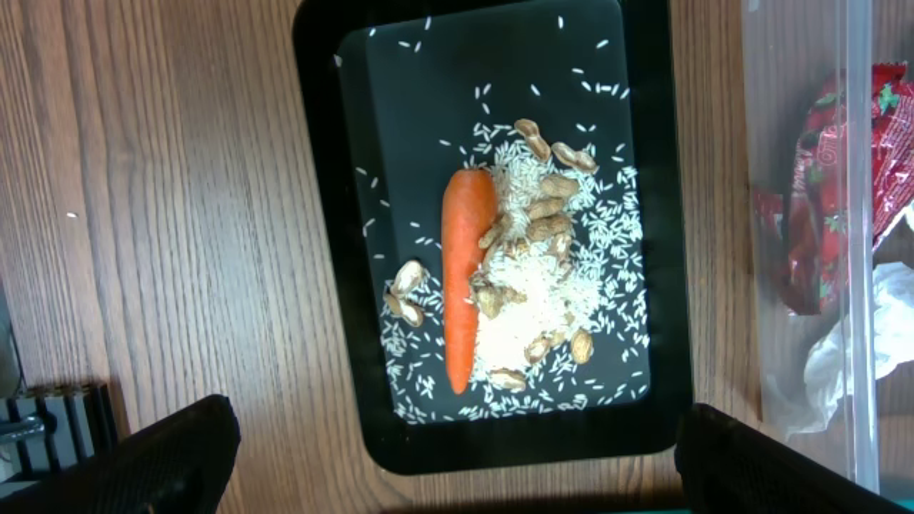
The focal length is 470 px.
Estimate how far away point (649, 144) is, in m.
0.267
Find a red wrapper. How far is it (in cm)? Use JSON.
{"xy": [807, 230], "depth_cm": 23.8}
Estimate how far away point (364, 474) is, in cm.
31.5
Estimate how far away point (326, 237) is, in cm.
29.0
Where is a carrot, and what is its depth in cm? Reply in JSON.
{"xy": [471, 199], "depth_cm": 25.4}
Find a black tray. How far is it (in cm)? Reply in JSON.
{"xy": [630, 429], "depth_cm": 28.9}
